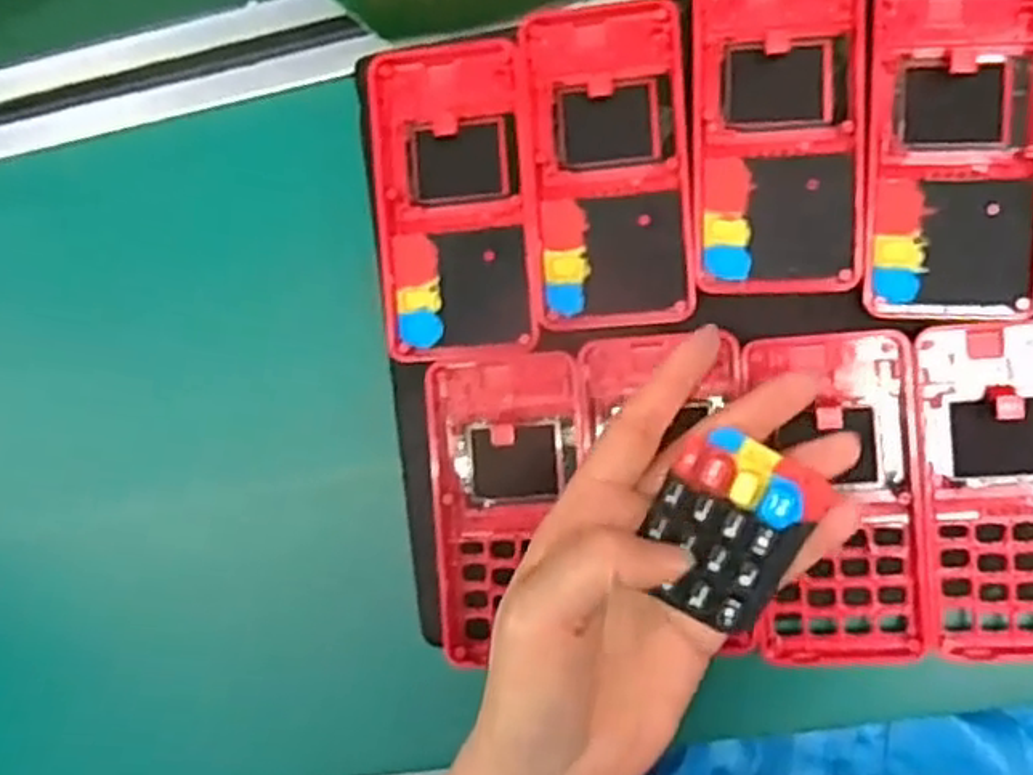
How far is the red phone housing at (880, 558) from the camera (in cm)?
35.8
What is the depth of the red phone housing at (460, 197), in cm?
38.3
